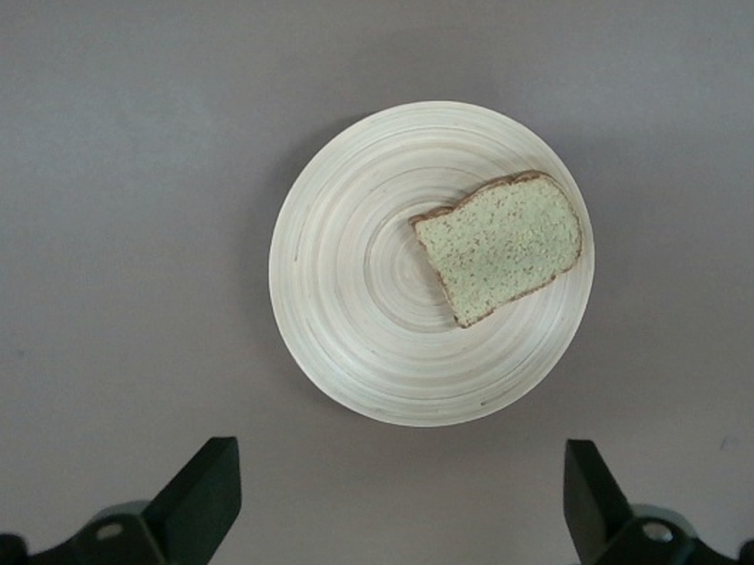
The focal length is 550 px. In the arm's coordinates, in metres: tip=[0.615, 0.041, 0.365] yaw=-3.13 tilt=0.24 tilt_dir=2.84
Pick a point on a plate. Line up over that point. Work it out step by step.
Plate: at (367, 325)
Going straight down, the gripper lands at: (337, 273)
Gap right in the picture ≈ 0.025 m
Gap up in the picture ≈ -0.052 m
Picture right, in the arm's axes = (cos(yaw), sin(yaw)) = (cos(-3.13), sin(-3.13)) = (-1.000, -0.012)
Picture up, in the arm's axes = (-sin(yaw), cos(yaw)) = (0.012, -1.000)
Move = gap right × picture right + gap up × picture up = 0.025 × (-1.000, -0.012) + (-0.052) × (0.012, -1.000) = (-0.026, 0.052) m
Goal = tip + move = (0.615, 0.041) + (-0.026, 0.052) = (0.589, 0.093) m
Distance to move = √((-0.026)² + 0.052²) = 0.058 m
Already lined up (within 0.02 m)? 0.058 ≥ 0.02, so no
